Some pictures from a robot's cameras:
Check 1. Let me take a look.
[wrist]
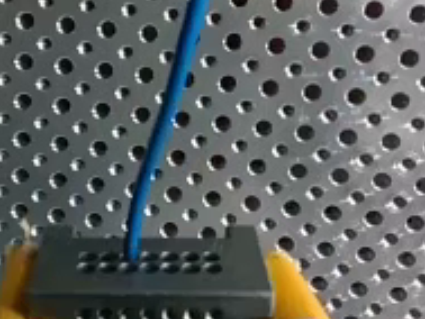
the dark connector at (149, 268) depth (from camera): 118 millimetres
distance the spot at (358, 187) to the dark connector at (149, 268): 240 millimetres
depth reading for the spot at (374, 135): 335 millimetres
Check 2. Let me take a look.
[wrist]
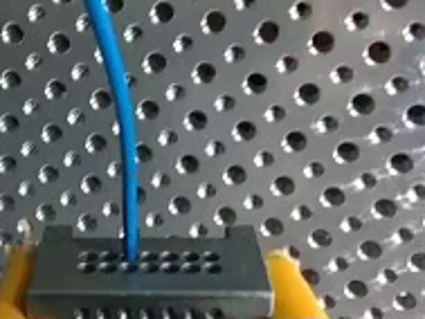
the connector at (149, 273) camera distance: 116 millimetres
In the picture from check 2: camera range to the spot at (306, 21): 253 millimetres
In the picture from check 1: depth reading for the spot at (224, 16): 319 millimetres
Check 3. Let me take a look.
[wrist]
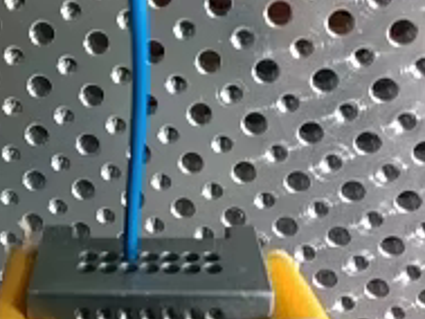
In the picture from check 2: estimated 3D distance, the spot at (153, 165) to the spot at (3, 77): 74 millimetres
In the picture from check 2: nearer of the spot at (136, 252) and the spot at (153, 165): the spot at (136, 252)
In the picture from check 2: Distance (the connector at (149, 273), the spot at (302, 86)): 164 millimetres
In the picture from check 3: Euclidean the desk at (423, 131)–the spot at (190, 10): 92 millimetres
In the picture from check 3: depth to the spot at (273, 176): 257 millimetres
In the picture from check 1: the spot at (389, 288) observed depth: 360 millimetres
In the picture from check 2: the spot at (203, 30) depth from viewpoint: 260 millimetres
